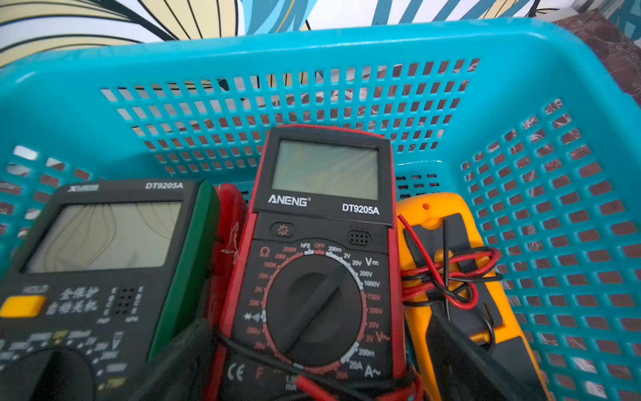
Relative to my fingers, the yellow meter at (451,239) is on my right.
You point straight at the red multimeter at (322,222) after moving 0.1cm to the right and 2.3cm up.
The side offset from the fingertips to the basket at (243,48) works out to 4.6cm to the left.
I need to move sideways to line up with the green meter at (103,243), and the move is 10.7cm to the left.
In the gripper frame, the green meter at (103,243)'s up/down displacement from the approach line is 2.0cm up.
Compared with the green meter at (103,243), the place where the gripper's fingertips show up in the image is lower.
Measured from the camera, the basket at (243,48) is 13.4cm away.
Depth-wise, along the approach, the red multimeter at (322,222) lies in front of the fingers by 4.0cm.
